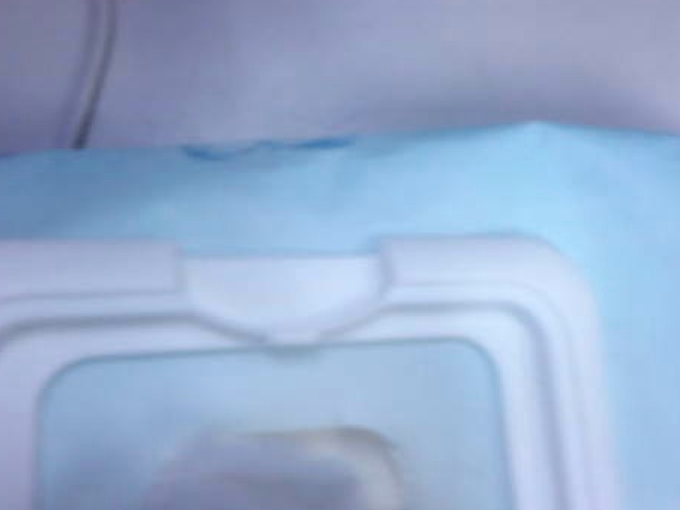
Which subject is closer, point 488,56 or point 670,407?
point 670,407

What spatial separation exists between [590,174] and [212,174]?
7.1cm

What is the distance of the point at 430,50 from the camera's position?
0.177 meters

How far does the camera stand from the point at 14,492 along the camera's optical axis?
0.098 metres

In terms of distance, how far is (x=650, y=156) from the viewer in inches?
5.21

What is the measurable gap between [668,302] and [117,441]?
3.84 inches

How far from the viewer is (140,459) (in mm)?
101

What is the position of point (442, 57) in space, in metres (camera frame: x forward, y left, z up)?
(0.176, -0.027, 0.051)

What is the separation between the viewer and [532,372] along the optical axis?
0.116m

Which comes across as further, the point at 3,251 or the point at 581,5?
the point at 581,5

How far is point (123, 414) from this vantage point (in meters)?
0.102

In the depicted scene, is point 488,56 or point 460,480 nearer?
point 460,480

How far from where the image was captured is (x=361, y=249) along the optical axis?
4.54 inches

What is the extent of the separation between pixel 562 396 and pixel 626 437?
0.015 meters

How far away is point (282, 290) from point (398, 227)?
2.4 cm

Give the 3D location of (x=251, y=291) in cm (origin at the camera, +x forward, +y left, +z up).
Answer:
(10.8, 1.4, -0.6)

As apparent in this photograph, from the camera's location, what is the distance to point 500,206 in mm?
123
